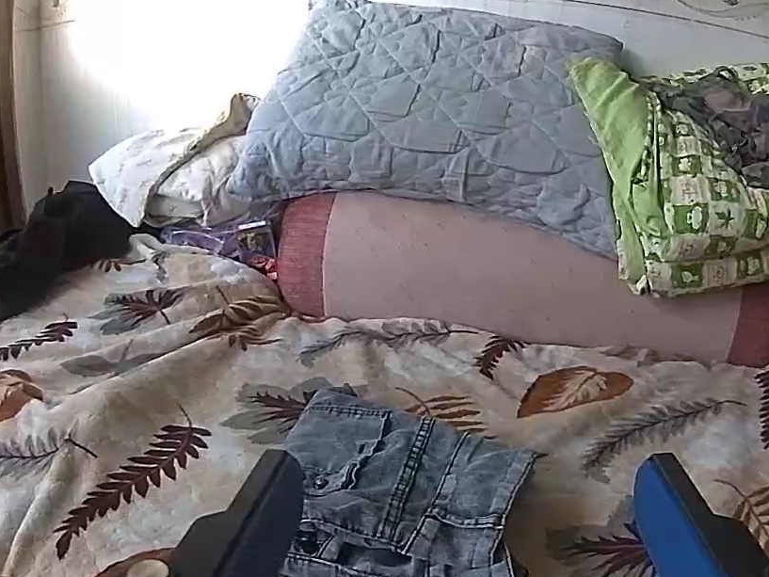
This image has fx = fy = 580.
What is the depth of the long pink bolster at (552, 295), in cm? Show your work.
Actual size: about 15.1 cm
Edge pixels: (547, 343), (559, 237)
Size in pixels = sqrt((559 - 547)^2 + (343 - 237)^2) = 107 px
Distance = focal length * actual size / size in pixels = 580 * 15.1 / 107 = 81.9 cm
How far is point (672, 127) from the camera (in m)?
0.727
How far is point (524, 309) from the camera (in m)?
0.818
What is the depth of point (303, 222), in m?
0.856
